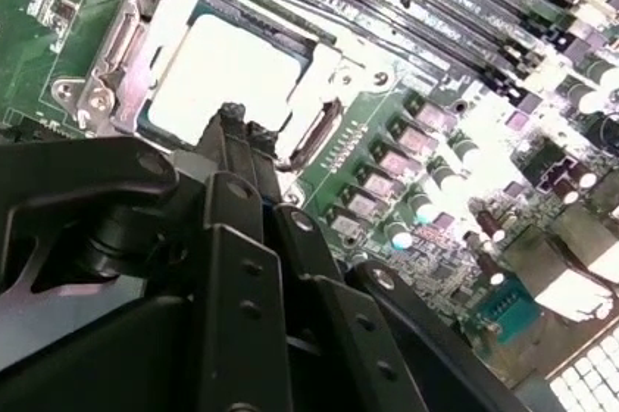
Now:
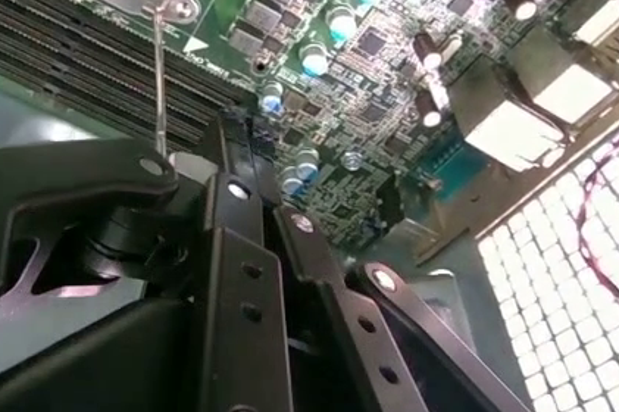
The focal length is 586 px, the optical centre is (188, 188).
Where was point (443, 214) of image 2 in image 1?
[507, 355]
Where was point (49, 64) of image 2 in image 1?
hidden
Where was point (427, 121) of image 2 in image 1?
[492, 280]
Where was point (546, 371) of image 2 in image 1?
out of view
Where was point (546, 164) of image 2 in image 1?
[600, 315]
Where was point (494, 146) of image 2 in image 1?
[552, 300]
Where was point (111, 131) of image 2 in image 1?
hidden
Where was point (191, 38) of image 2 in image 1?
hidden
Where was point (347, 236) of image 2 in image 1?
hidden
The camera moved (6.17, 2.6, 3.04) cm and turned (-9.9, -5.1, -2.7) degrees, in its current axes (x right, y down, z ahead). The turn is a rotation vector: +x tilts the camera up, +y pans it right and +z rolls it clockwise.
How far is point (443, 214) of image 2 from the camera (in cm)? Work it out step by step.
In image 1: (507, 355)
Lens distortion: small
With the camera's turn undone = (507, 355) rotated by (9.9, 5.1, 2.7) degrees = (559, 272)
Disparity in x = 559 - 443 = 116 px
Pixels from centre = 559 - 188 = 371 px
Depth = (focal length * move right - pixels from centre * move ahead) / disparity = (586 * 6.17 - 371 * 3.04) / 116 = (3615.62 - 1127.84) / 116 = 2487.78 / 116 = 21.4 cm
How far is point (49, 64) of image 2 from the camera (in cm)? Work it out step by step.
In image 1: hidden, so can't triangulate
Depth by eye ~ 20.6 cm
